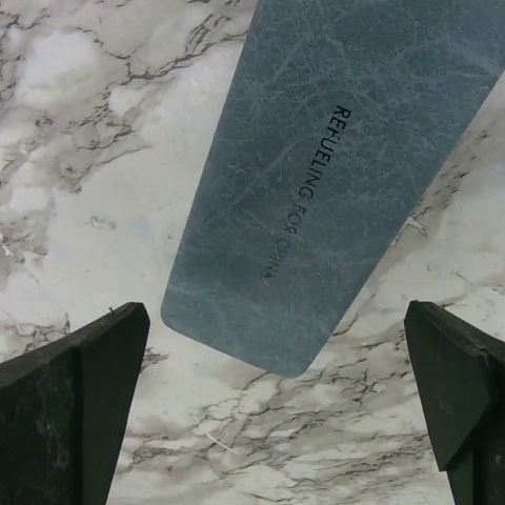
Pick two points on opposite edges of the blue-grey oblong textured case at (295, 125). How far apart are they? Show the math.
True size ≈ 6.5 cm
Edge pixels: (231, 84), (415, 202)
Apparent size = √((415 - 231)² + (202 - 84)²) = 219 px
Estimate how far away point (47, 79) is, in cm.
17.5
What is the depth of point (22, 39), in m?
0.168
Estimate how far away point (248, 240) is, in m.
0.157
